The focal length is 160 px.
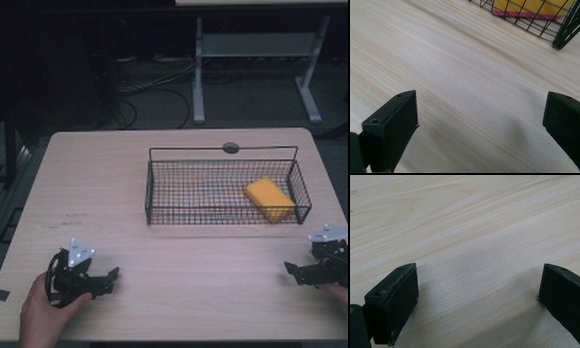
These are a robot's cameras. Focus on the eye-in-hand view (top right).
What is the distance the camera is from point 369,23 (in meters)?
0.147

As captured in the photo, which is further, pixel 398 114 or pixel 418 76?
pixel 418 76

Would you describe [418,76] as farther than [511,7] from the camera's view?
No

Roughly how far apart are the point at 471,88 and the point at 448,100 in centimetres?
2.1

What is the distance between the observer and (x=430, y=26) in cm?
14.8

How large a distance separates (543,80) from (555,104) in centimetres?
5.6

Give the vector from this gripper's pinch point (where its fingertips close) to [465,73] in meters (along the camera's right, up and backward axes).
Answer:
(-0.008, 0.018, -0.019)

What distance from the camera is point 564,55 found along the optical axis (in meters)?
0.142

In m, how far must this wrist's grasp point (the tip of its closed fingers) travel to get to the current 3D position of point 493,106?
0.019

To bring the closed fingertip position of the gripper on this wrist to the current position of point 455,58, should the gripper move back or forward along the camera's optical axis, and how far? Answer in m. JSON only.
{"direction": "forward", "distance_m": 0.024}

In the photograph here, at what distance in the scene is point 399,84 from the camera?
12.5 cm

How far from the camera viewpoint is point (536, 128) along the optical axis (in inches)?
4.60

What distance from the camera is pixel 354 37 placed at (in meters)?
0.140

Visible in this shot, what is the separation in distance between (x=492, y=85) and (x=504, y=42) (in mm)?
45

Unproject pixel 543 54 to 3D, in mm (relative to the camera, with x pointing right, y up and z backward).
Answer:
(71, 29, -141)

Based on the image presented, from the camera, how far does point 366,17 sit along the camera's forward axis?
0.489 feet

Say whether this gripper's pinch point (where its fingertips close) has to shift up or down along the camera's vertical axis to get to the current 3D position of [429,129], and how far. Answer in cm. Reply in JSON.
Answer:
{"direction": "down", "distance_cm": 2.5}

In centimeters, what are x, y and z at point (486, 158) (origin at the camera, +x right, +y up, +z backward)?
(1.5, -5.0, -10.8)

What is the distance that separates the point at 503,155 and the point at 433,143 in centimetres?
5.0

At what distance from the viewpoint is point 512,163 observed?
4.22 inches

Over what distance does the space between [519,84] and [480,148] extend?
6.0 cm

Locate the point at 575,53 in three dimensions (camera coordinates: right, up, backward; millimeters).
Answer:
(102, 30, -143)

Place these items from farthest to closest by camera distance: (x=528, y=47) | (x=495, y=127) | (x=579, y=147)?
(x=528, y=47)
(x=495, y=127)
(x=579, y=147)

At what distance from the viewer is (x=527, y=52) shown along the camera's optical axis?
0.142 m

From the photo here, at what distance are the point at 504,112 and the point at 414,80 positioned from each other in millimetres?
76

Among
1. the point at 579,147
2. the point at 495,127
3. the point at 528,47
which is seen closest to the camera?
the point at 579,147
